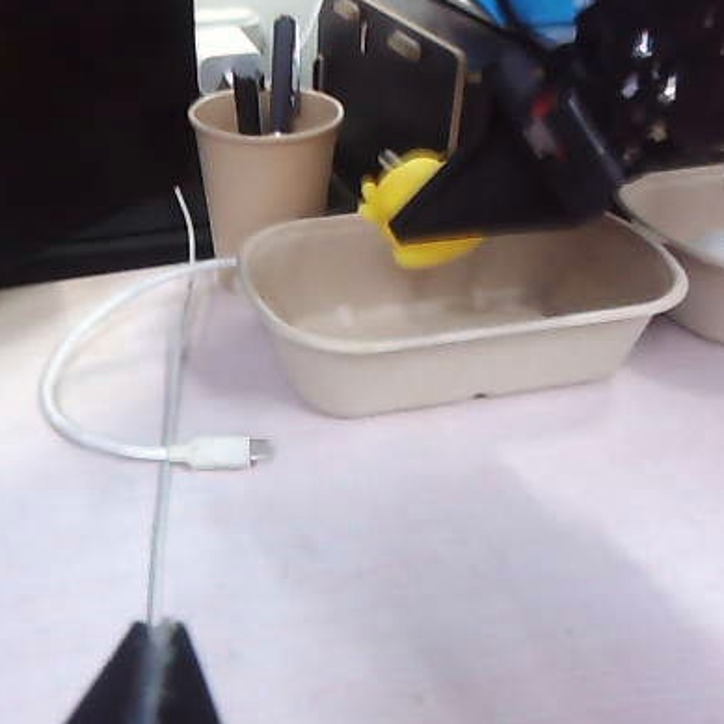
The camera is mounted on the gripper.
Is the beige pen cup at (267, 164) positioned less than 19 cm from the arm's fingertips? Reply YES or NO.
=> NO
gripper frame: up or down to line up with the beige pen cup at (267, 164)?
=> down
